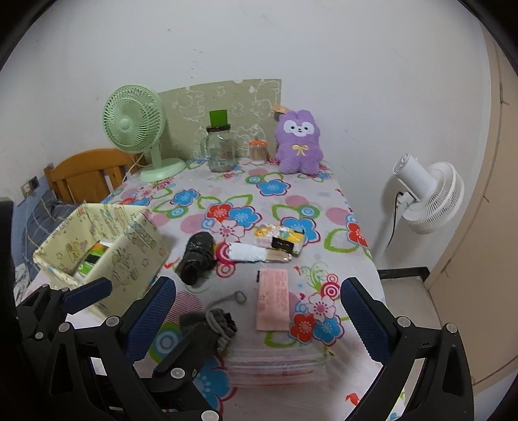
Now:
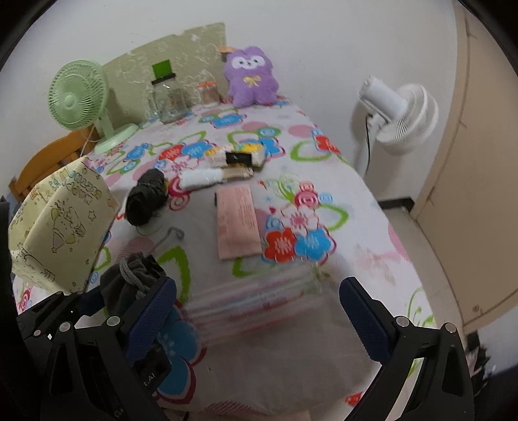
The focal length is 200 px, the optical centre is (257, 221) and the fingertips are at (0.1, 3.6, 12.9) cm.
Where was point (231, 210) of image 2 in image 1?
[270, 291]
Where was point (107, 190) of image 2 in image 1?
[160, 239]
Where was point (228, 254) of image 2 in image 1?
[264, 328]
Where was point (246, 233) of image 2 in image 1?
[280, 314]
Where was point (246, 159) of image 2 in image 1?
[289, 247]
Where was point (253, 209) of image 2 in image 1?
[288, 293]
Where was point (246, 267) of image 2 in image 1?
[275, 339]
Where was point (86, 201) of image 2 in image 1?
[142, 249]
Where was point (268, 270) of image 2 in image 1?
[291, 346]
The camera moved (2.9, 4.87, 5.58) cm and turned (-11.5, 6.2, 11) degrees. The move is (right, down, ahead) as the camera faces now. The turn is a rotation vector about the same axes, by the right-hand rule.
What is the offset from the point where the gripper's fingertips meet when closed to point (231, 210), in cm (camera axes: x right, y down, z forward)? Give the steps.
Same point in image 1: (270, 291)
Lens distortion: too large to triangulate
Estimated depth ≈ 20.4 cm
Right of the camera = (x - centre x) * depth / focal length = (231 - 257) * 20.4 / 200 = -2.7 cm
Down from the camera = (y - centre y) * depth / focal length = (210 - 221) * 20.4 / 200 = -1.1 cm
From the fingertips = (right, down, depth) - fingertips = (-2.7, -1.1, 20.4) - (0.1, 3.6, 12.9) = (-2.8, -4.7, 7.5) cm
Is that point where the fingertips would close? no
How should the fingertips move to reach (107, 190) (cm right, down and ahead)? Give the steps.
Same point in image 1: (160, 239)
Lens distortion: too large to triangulate
Estimated depth ≈ 21.6 cm
Right of the camera ≈ -20.7 cm
Down from the camera ≈ -4.4 cm
From the fingertips = (right, down, depth) - fingertips = (-20.7, -4.4, 21.6) - (0.1, 3.6, 12.9) = (-20.8, -8.0, 8.7) cm
Is that point where the fingertips would close? no
